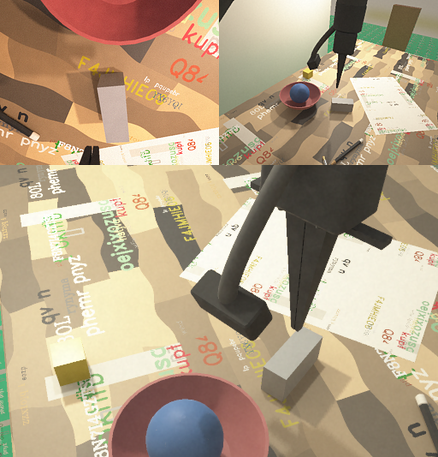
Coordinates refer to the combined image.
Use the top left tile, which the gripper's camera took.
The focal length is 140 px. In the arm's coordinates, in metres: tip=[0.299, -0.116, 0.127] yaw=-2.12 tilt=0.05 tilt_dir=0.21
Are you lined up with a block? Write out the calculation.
Block: pixel (114, 107)
Where the gripper would land: (102, 96)
Offset right in the picture ≈ 0.012 m
Offset up in the picture ≈ -0.012 m
Picture right, in the arm's axes = (cos(yaw), sin(yaw)) = (cos(-2.12), sin(-2.12)) = (-0.522, -0.853)
Picture up, in the arm's axes = (-sin(yaw), cos(yaw)) = (0.853, -0.522)
Move = offset right × picture right + offset up × picture up = 0.012 × (-0.522, -0.853) + (-0.012) × (0.853, -0.522) = (-0.017, -0.004) m
Target = tip + move = (0.299, -0.116) + (-0.017, -0.004) = (0.282, -0.120) m
Length of the move = √((-0.017)² + (-0.004)²) = 0.017 m
Lined up (within 0.02 m)? 0.017 < 0.02, so yes
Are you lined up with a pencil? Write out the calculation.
Pencil: pixel (19, 126)
Where the gripper would land: (102, 96)
Offset right in the picture ≈ -0.120 m
Offset up in the picture ≈ -0.068 m
Picture right, in the arm's axes = (cos(yaw), sin(yaw)) = (cos(-2.12), sin(-2.12)) = (-0.522, -0.853)
Picture up, in the arm's axes = (-sin(yaw), cos(yaw)) = (0.853, -0.522)
Move = offset right × picture right + offset up × picture up = -0.120 × (-0.522, -0.853) + (-0.068) × (0.853, -0.522) = (0.005, 0.138) m
Target = tip + move = (0.299, -0.116) + (0.005, 0.138) = (0.304, 0.022) m
Length of the move = √(0.005² + 0.138²) = 0.138 m
Lined up (within 0.02 m)? 0.138 ≥ 0.02, so no
